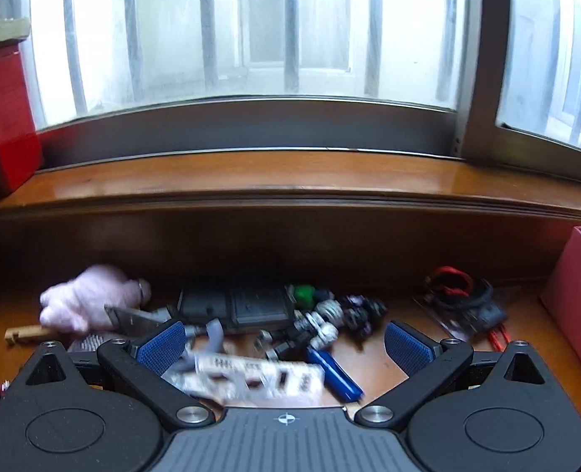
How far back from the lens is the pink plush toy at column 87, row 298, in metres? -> 0.223 metres
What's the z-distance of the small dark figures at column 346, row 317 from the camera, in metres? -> 0.239 metres
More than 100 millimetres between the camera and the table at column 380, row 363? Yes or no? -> Yes
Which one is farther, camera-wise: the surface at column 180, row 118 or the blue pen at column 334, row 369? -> The surface at column 180, row 118
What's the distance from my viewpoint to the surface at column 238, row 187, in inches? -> 9.8 inches
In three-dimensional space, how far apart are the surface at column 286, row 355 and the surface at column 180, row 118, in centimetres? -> 28.9 centimetres
